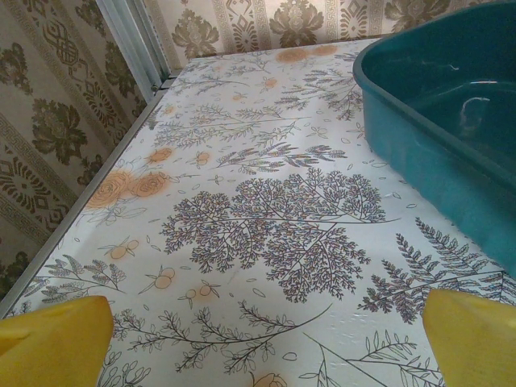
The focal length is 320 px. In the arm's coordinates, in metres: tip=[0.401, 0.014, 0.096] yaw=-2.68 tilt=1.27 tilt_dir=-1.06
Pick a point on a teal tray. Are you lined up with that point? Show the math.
Teal tray: at (436, 81)
Going straight down, the gripper lands at: (295, 385)
Offset right in the image ≈ 0.138 m
Offset up in the image ≈ 0.207 m
Image right, in the arm's axes = (cos(yaw), sin(yaw)) = (cos(-2.68), sin(-2.68)) = (-0.895, -0.445)
Image up, in the arm's axes = (-sin(yaw), cos(yaw)) = (0.445, -0.895)
Move = offset right * image right + offset up * image up = 0.138 * (-0.895, -0.445) + 0.207 * (0.445, -0.895) = (-0.031, -0.247) m
New position = tip + move = (0.401, 0.014) + (-0.031, -0.247) = (0.370, -0.233) m
Length of the move = sqrt((-0.031)^2 + (-0.247)^2) = 0.249 m
Lined up (within 0.02 m)? 0.249 >= 0.02, so no
